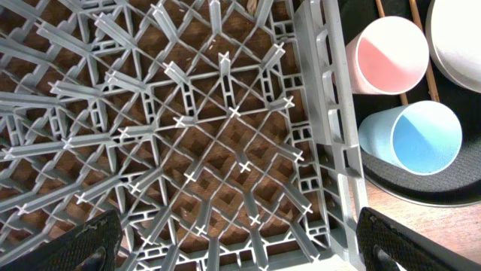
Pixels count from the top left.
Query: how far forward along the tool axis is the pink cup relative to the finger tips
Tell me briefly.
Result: 201 millimeters along the approach axis.
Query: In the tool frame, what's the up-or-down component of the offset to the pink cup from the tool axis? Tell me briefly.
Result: About 41 millimeters up.
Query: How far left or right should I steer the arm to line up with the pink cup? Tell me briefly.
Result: Close to 157 millimeters to the right.
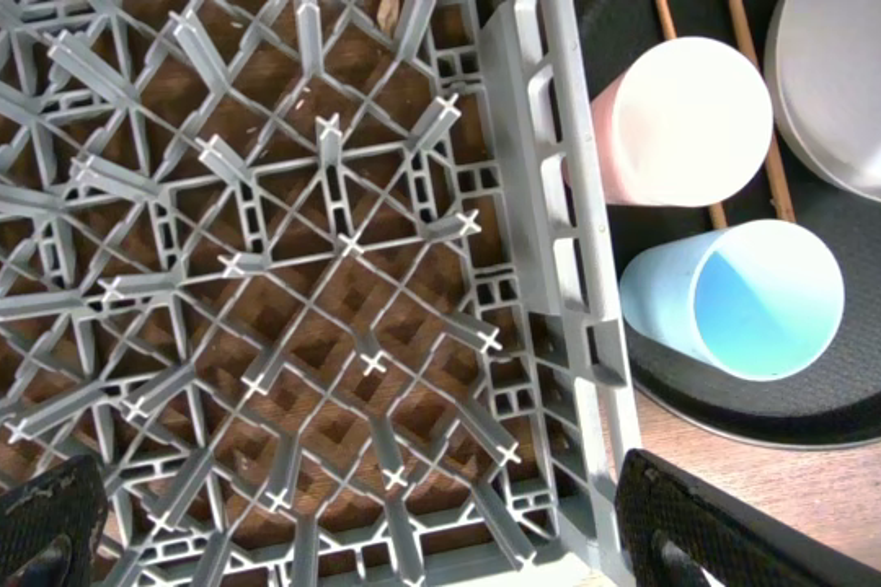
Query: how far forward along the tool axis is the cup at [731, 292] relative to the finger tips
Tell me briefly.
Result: 196 millimeters along the approach axis.
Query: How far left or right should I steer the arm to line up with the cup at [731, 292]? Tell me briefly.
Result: Close to 207 millimeters to the right.
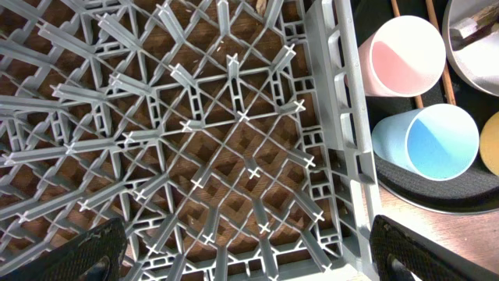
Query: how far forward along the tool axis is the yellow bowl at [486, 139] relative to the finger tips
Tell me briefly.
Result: 222 millimeters along the approach axis.
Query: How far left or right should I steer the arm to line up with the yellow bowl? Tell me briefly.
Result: Close to 306 millimeters to the right.
